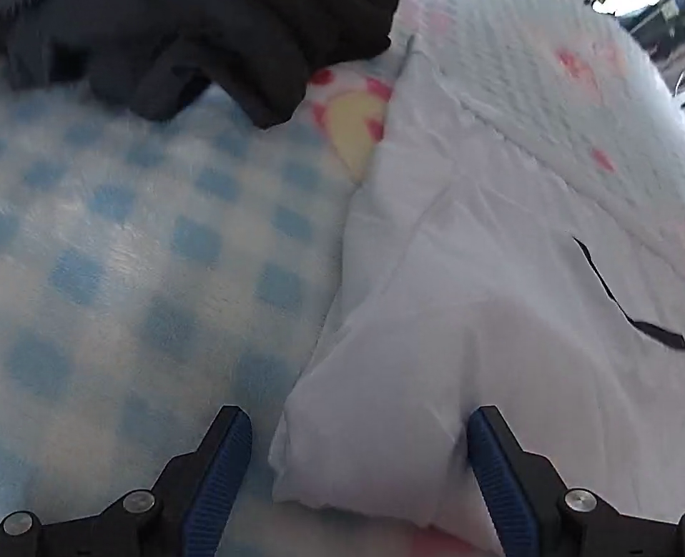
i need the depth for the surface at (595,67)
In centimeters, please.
67.4 centimeters

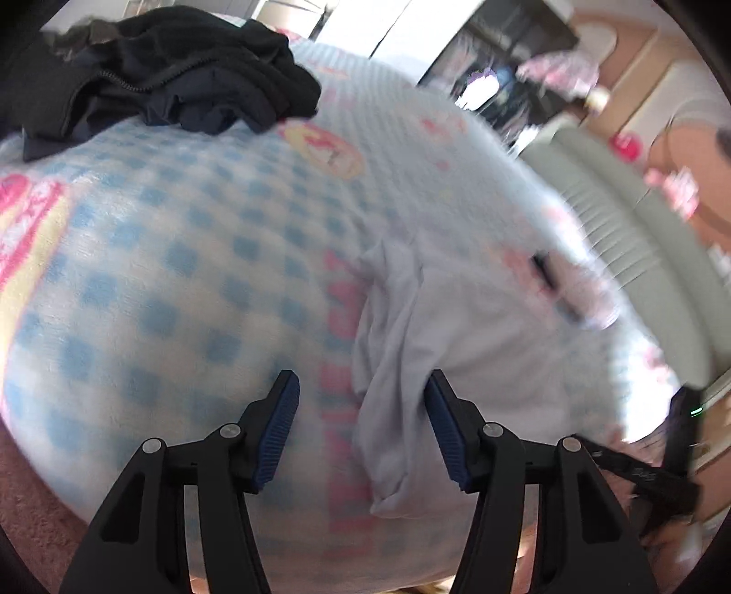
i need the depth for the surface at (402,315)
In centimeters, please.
13.0 centimeters

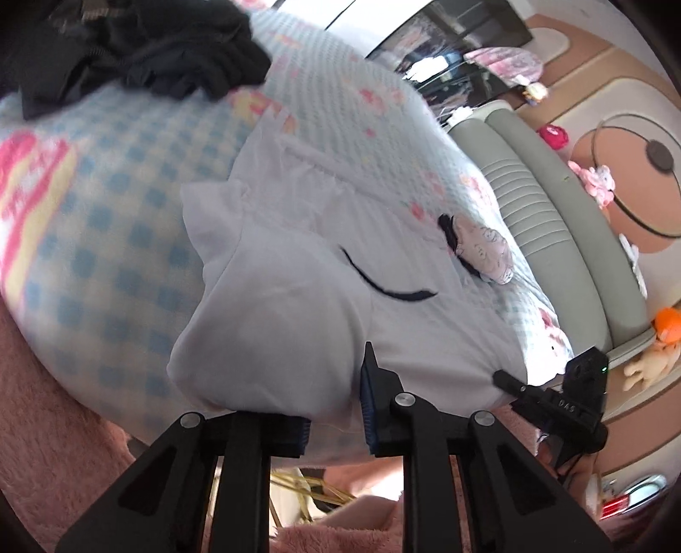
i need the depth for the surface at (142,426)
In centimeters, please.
10.0 centimeters

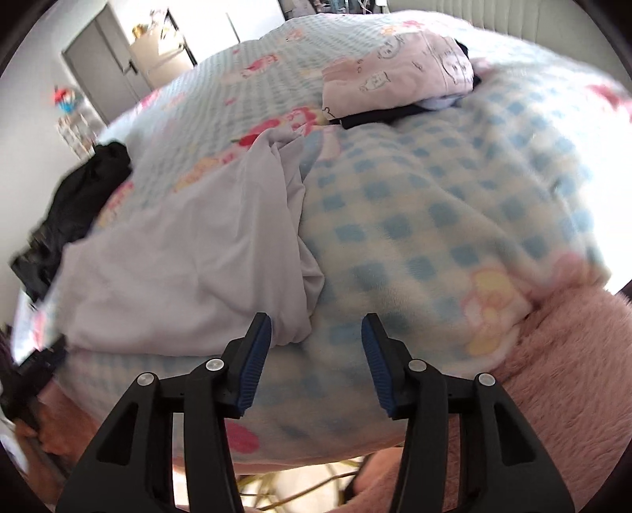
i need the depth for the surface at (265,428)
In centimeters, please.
11.2 centimeters

